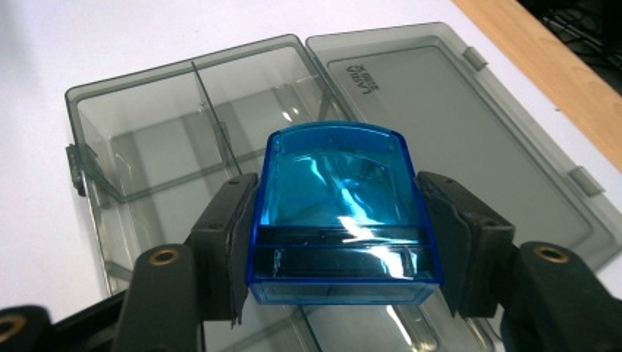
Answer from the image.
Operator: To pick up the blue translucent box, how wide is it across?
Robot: approx. 4.7 centimetres
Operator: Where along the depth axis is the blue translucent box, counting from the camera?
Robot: approx. 8.1 centimetres
